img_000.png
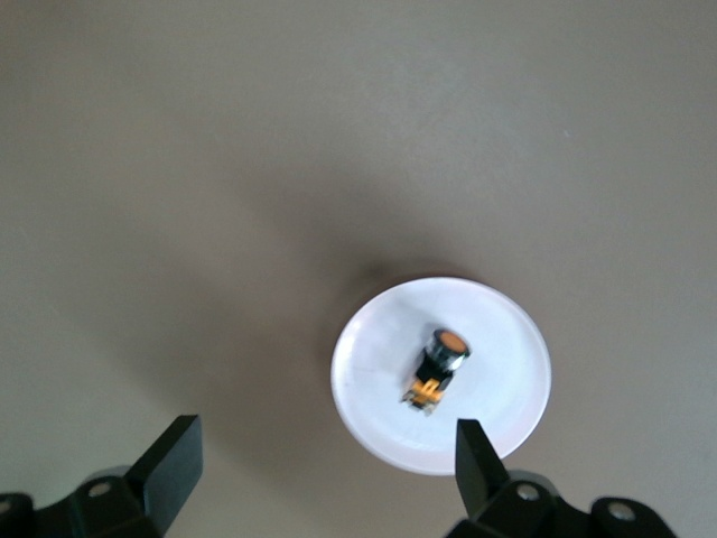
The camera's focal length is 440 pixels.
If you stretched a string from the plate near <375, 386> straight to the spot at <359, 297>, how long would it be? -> 8.5 cm
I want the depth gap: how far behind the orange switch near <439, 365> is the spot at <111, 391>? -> 8.5 cm
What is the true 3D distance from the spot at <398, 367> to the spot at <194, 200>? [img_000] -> 23.3 cm
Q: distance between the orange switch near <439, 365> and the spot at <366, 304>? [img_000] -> 7.7 cm
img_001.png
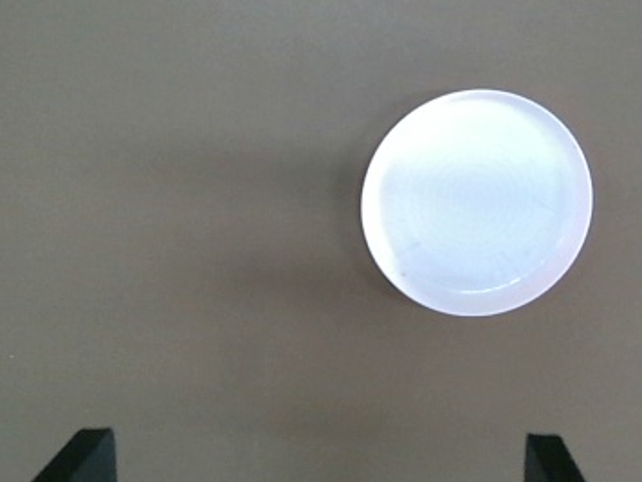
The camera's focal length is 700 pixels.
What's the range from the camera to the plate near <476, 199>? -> 56.0 cm
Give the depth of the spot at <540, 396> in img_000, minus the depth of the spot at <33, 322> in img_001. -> -23.8 cm
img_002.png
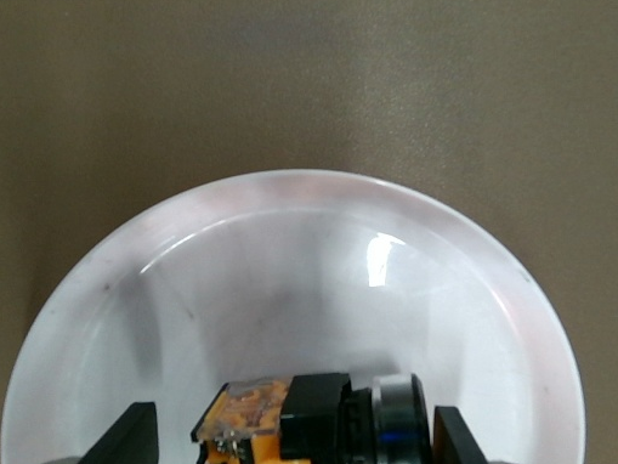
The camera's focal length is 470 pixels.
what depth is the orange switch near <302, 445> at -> 12.9 cm
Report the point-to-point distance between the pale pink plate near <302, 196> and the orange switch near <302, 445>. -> 7.3 cm
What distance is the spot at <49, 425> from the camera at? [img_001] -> 63.1 cm
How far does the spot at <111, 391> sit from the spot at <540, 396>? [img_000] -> 41.0 cm
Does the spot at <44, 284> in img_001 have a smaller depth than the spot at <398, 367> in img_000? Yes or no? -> No
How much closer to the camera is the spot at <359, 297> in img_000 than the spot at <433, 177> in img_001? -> 17.5 cm
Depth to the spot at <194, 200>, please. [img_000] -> 37.6 cm
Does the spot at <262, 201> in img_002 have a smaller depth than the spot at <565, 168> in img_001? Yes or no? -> Yes
